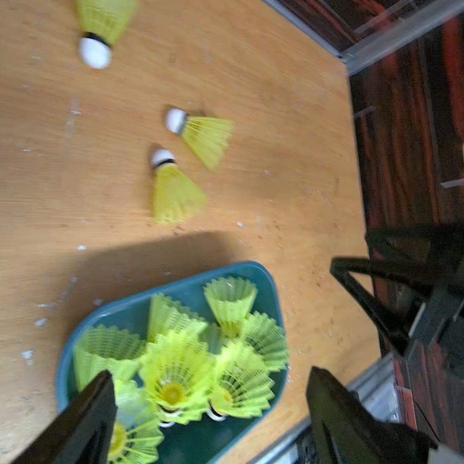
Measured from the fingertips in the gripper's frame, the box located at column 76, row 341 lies 9.7 centimeters left, 6.8 centimeters down and 7.8 centimeters forward.
